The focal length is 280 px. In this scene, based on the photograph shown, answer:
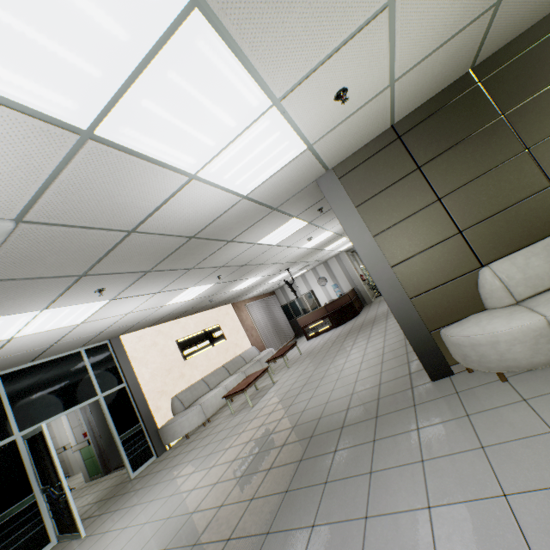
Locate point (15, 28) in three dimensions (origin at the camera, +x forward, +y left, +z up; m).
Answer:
(1.15, 1.08, 1.03)

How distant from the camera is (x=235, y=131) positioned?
2.35 meters

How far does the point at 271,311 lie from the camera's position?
15.8 m

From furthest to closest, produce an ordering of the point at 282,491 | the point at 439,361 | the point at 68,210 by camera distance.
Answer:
1. the point at 439,361
2. the point at 282,491
3. the point at 68,210

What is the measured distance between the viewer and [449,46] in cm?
271

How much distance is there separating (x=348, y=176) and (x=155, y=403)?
7550 mm

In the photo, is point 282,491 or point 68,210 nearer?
point 68,210

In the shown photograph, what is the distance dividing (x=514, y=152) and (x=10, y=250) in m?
5.32

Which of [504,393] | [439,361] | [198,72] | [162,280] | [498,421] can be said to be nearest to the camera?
[198,72]

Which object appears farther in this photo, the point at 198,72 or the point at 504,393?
the point at 504,393

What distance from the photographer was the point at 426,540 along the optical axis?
180 cm

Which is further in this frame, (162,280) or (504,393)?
(162,280)

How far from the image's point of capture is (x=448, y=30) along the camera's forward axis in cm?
248

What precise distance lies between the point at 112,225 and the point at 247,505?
3.41 metres

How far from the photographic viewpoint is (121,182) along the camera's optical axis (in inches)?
89.0

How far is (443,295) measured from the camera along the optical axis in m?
3.62

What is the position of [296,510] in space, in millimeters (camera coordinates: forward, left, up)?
(2680, -205, -2290)

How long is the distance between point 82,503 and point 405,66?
10099mm

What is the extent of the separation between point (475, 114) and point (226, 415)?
8.12m

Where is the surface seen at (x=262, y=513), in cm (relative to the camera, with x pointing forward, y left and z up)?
(288, 13, -250)

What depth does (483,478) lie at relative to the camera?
2.02m

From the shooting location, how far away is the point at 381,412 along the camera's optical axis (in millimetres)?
3604

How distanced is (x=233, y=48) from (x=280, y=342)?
1406 cm
